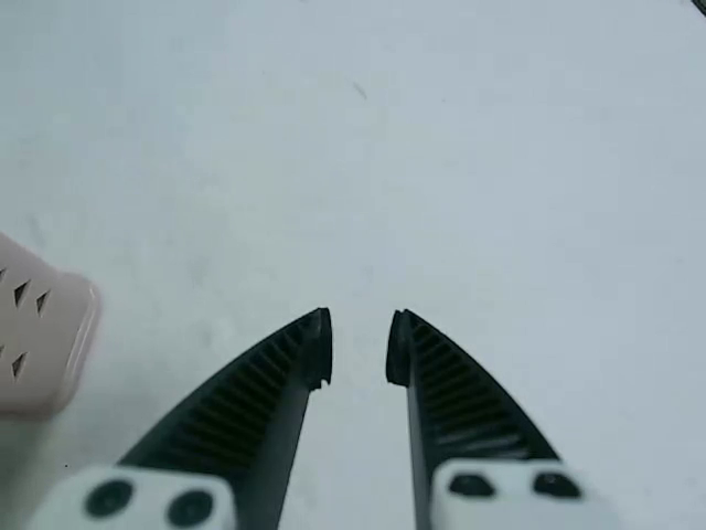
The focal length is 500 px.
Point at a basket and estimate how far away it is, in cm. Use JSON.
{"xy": [39, 343], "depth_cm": 21.7}
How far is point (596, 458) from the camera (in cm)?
25.7
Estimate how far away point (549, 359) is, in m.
0.273
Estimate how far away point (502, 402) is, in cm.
10.0
